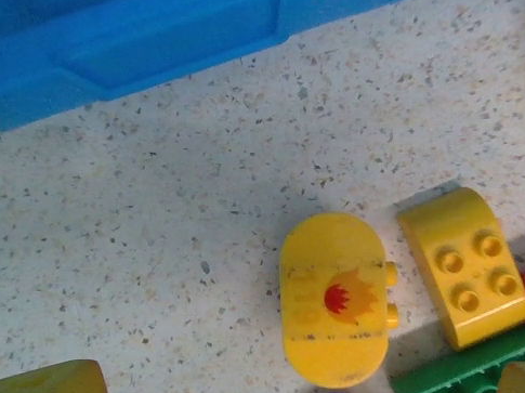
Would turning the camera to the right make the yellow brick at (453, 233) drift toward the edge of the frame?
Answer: No.
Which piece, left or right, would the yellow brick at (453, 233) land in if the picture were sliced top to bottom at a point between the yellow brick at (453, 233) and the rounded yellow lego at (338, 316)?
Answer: Right.
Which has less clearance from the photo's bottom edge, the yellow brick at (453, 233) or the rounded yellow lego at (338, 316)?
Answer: The rounded yellow lego.
